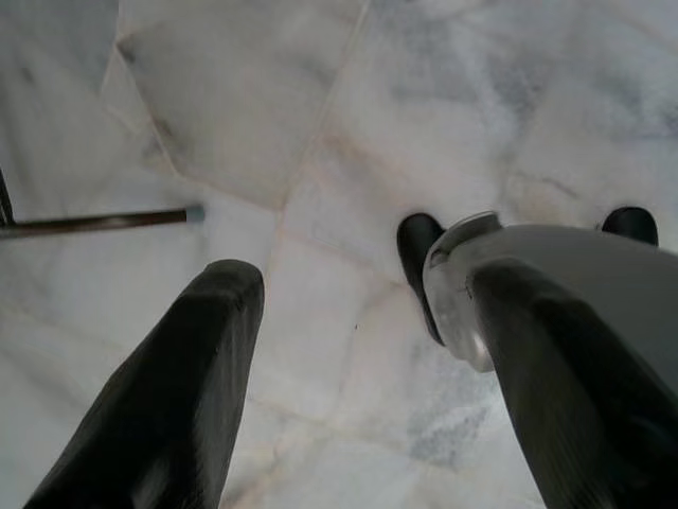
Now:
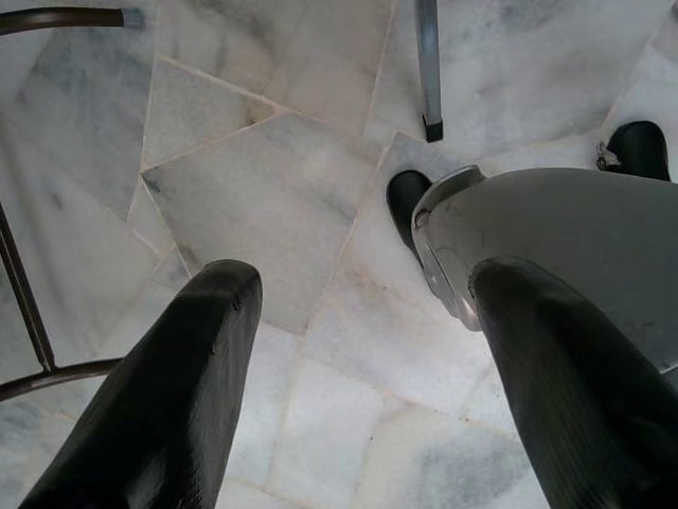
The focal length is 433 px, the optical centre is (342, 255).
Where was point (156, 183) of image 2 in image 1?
[131, 53]
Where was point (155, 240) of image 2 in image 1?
[129, 113]
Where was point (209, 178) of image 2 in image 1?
[186, 45]
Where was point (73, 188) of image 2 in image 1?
[45, 60]
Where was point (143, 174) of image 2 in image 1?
[118, 44]
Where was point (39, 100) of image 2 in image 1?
out of view
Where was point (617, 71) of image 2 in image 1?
out of view
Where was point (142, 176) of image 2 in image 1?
[117, 46]
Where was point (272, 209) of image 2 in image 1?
[251, 75]
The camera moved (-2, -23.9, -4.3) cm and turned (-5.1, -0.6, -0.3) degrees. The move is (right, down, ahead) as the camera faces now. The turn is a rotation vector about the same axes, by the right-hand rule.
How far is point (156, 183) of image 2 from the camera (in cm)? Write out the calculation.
In image 1: (131, 53)
Lens distortion: small
With the camera's turn undone = (131, 53) rotated by (5.1, 0.6, 0.3) degrees = (128, 4)
Disparity in y = 4 − 183 = -179 px
Pixels from centre = 4 − 255 = -251 px
Depth = (focal length × move down − pixels from centre × move ahead) / disparity = (433 × (-23.9) − (-251) × (-4.3)) / (-179) = (-10348.7 − 1079.3) / (-179) = -11428 / (-179) = 63.8 cm
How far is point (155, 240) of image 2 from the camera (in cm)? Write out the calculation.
In image 1: (129, 113)
Lens distortion: small
With the camera's turn undone = (129, 113) rotated by (5.1, 0.6, 0.3) degrees = (128, 69)
Disparity in y = 69 − 240 = -171 px
Pixels from centre = 69 − 255 = -186 px
Depth = (focal length × move down − pixels from centre × move ahead) / disparity = (433 × (-23.9) − (-186) × (-4.3)) / (-171) = (-10348.7 − 799.8) / (-171) = -11148.5 / (-171) = 65.2 cm
